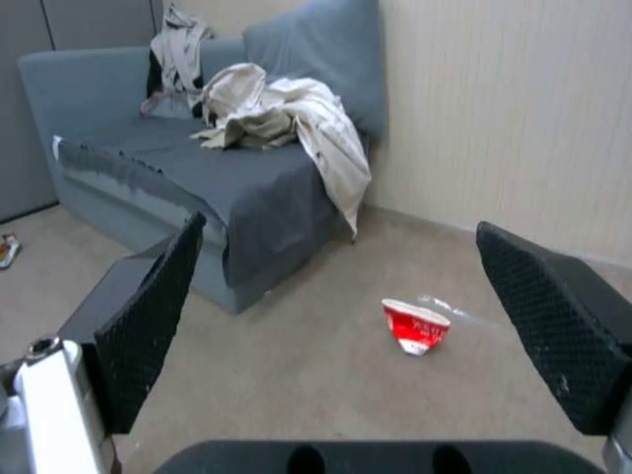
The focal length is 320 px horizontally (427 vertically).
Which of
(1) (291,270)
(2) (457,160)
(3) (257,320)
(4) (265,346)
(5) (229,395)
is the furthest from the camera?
(2) (457,160)

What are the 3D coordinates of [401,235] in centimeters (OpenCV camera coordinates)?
(32.4, -1.0, 123.2)

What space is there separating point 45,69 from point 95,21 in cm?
36.9

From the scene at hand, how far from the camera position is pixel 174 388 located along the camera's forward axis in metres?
0.732

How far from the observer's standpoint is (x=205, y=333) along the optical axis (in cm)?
87.2

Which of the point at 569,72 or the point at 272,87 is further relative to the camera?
the point at 272,87

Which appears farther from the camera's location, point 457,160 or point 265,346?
point 457,160

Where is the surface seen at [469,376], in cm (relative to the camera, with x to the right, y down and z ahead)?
(33.8, 22.8, 71.0)

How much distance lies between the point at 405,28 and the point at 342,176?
1.599 ft

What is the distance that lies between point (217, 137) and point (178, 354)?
0.597m

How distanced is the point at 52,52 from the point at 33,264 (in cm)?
76.5

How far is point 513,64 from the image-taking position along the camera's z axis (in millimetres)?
1003

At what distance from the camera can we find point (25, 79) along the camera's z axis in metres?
1.432

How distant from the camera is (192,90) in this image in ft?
5.300

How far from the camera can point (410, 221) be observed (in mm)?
1317

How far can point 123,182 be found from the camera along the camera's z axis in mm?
1065

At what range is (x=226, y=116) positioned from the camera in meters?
1.345

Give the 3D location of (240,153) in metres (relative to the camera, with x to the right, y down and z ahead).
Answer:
(-0.250, -0.209, 1.053)

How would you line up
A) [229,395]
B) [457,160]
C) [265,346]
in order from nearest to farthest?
1. [229,395]
2. [265,346]
3. [457,160]

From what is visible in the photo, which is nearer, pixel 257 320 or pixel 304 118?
pixel 257 320

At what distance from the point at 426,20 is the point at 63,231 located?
5.422 ft

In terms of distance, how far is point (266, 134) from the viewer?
1.078m

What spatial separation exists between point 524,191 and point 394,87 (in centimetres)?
53.7
